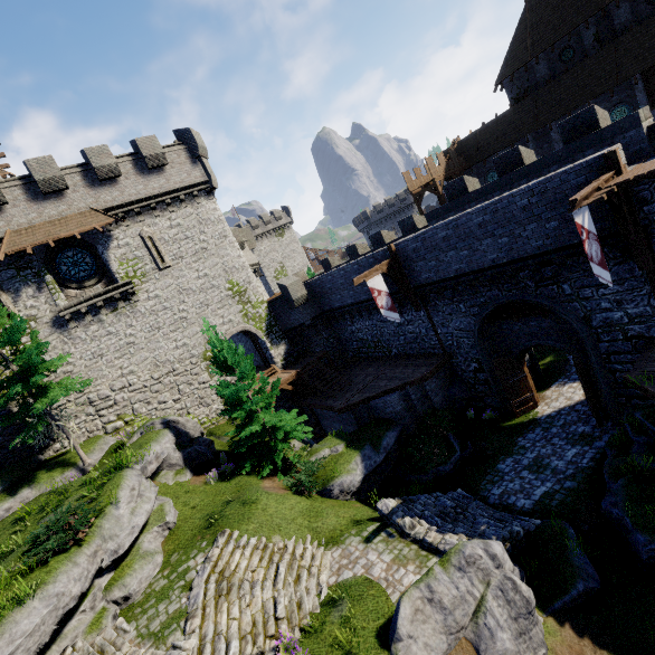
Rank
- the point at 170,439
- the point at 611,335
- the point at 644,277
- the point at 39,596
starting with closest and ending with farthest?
1. the point at 39,596
2. the point at 644,277
3. the point at 611,335
4. the point at 170,439

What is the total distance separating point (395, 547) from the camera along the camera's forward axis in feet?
37.6

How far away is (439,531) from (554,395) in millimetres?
12299

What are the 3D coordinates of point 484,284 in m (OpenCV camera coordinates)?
(7.47, -2.05, 17.34)

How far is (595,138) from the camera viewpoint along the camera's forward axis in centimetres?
1451

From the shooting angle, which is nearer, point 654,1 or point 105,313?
point 105,313

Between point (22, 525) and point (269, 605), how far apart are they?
32.6 feet

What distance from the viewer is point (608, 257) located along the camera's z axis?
1328 cm

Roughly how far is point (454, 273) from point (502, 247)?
2.68 m

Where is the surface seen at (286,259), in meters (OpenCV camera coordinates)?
(-7.47, -12.24, 64.76)

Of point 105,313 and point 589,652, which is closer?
point 589,652

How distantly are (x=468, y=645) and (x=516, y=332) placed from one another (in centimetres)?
1377

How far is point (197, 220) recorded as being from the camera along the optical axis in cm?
2450

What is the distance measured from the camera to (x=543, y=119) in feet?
109

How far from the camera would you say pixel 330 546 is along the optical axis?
12.6 meters

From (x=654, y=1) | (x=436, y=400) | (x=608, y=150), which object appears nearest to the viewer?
(x=608, y=150)

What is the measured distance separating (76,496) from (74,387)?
189 inches

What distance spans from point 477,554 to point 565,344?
1142 centimetres

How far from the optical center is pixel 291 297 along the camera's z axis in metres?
25.9

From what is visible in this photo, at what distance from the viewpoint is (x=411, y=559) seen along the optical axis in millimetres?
10768

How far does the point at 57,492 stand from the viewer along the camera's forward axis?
14.5 meters

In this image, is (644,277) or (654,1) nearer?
(644,277)

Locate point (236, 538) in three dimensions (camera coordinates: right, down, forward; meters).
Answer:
(-3.23, 7.43, 12.41)
